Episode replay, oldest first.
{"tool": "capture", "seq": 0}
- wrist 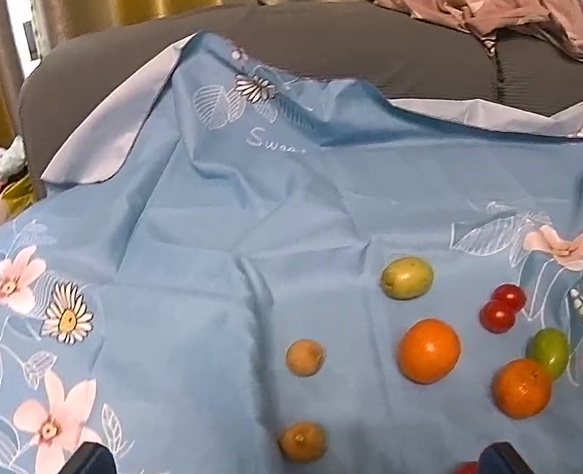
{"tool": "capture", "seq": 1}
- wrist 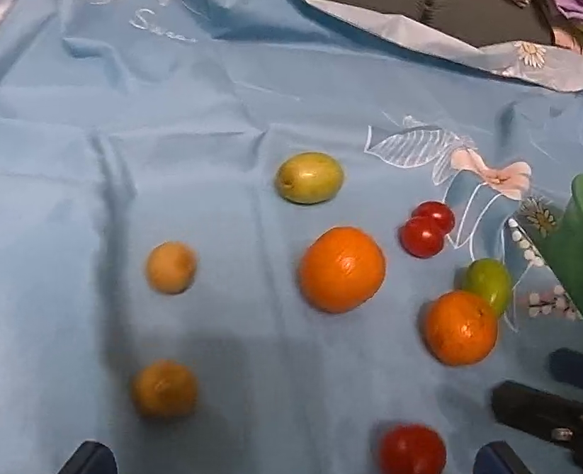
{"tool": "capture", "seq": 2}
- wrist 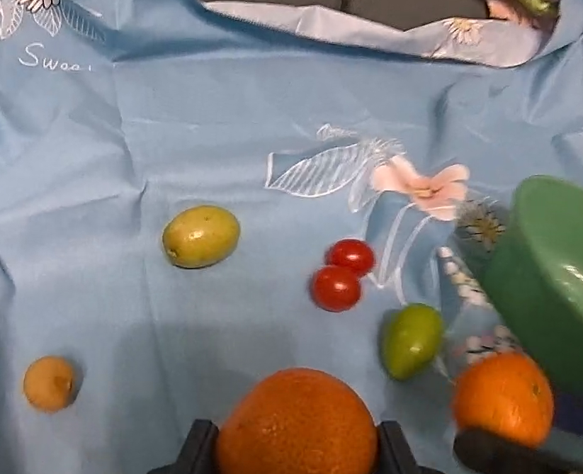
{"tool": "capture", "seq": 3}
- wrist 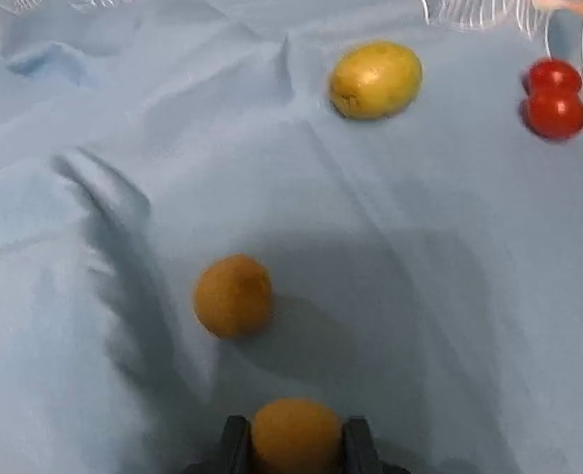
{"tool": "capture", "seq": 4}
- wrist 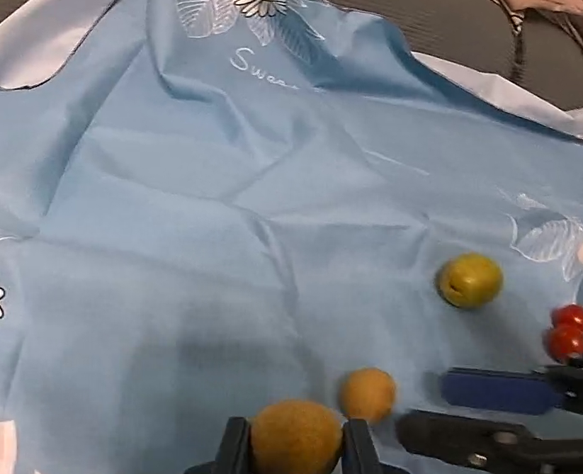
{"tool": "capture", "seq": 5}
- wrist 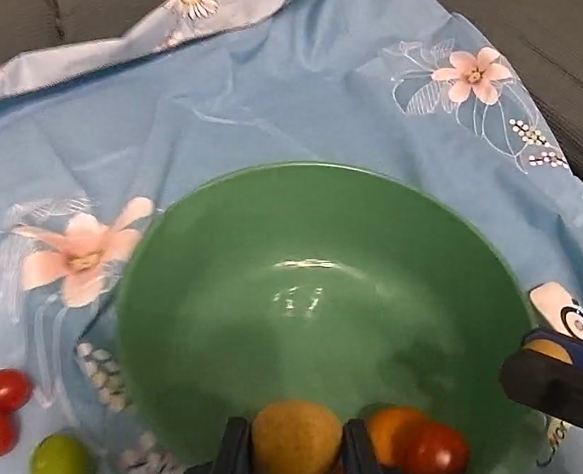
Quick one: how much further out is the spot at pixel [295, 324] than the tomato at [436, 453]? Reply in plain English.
From the camera, the spot at pixel [295, 324] is more distant than the tomato at [436, 453] by 10.5cm.
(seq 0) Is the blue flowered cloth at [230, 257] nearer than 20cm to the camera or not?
No.
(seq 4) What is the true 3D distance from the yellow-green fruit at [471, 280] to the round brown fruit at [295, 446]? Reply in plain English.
The 3D distance between the yellow-green fruit at [471, 280] and the round brown fruit at [295, 446] comes to 19.1cm.
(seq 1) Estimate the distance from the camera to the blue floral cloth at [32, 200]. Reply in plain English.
Looking through the camera, the blue floral cloth at [32, 200] is about 21.1cm away.
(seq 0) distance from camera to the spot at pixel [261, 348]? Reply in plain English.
The spot at pixel [261, 348] appears at a camera distance of 30.3cm.
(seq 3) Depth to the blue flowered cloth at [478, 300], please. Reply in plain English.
The scene depth at the blue flowered cloth at [478, 300] is 13.7cm.
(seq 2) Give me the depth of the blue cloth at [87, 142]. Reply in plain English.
The picture puts the blue cloth at [87, 142] at a depth of 27.5cm.
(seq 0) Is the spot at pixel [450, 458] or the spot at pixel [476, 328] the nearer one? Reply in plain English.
Depth-wise, of the spot at pixel [450, 458] and the spot at pixel [476, 328], the nearer is the spot at pixel [450, 458].
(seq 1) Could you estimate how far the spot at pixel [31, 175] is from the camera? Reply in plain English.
The picture puts the spot at pixel [31, 175] at a depth of 22.3cm.
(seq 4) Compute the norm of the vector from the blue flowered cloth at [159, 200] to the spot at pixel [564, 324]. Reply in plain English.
The blue flowered cloth at [159, 200] and the spot at pixel [564, 324] sit about 27.0cm from each other.
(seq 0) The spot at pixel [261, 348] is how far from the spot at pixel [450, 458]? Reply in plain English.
The estimated distance from the spot at pixel [261, 348] to the spot at pixel [450, 458] is 15.3cm.
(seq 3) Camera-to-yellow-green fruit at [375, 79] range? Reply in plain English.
The distance between the lens and the yellow-green fruit at [375, 79] is 17.7cm.
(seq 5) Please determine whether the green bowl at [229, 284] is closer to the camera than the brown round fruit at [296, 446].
No.
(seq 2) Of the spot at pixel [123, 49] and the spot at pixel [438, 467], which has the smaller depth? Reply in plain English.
Of the spot at pixel [438, 467] and the spot at pixel [123, 49], the one nearer the lens is the spot at pixel [438, 467].
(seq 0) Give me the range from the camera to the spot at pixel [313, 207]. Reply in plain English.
The range from the camera to the spot at pixel [313, 207] is 43.3cm.
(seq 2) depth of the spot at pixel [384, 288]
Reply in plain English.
The spot at pixel [384, 288] sits 27.8cm from the camera.
